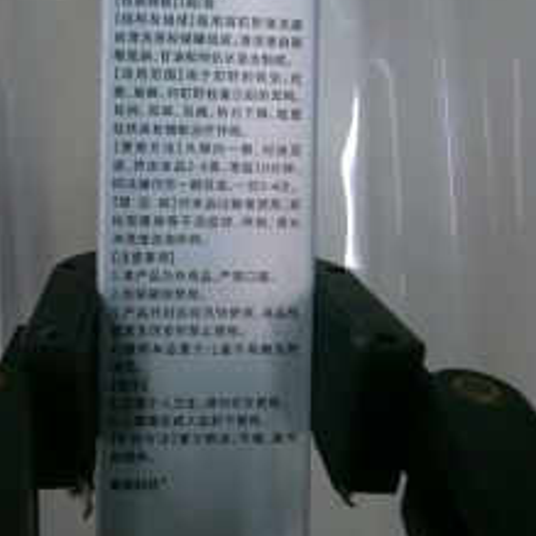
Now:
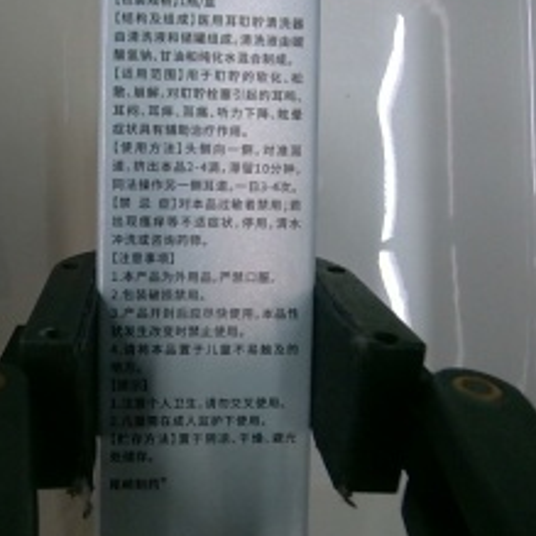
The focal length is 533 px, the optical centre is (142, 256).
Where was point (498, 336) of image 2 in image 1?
[435, 344]
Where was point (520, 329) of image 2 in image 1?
[452, 338]
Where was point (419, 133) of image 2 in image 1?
[369, 177]
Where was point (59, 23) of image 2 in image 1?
[75, 84]
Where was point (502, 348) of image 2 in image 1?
[439, 354]
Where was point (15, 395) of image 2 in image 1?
on the gripper
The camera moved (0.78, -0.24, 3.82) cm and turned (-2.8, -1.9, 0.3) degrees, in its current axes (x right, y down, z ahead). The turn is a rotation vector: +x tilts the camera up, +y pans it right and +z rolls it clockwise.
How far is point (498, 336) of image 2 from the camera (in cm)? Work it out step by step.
Same point in image 1: (435, 344)
Lens distortion: small
Corrected for the turn = (435, 344) rotated by (2.8, 1.9, -0.3) degrees = (457, 317)
Shift in x = 457 - 498 = -41 px
Pixels from centre = 457 - 142 = 315 px
Depth = (focal length * move right - pixels from centre * move ahead) / shift = (533 * 0.78 - 315 * 3.82) / (-41) = (415.74 - 1203.3) / (-41) = -787.56 / (-41) = 19.2 cm
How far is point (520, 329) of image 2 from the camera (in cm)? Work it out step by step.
Same point in image 1: (452, 338)
Lens distortion: small
Corrected for the turn = (452, 338) rotated by (2.8, 1.9, -0.3) degrees = (474, 311)
Shift in x = 474 - 520 = -46 px
Pixels from centre = 474 - 142 = 332 px
Depth = (focal length * move right - pixels from centre * move ahead) / shift = (533 * 0.78 - 332 * 3.82) / (-46) = (415.74 - 1268.24) / (-46) = -852.5 / (-46) = 18.5 cm
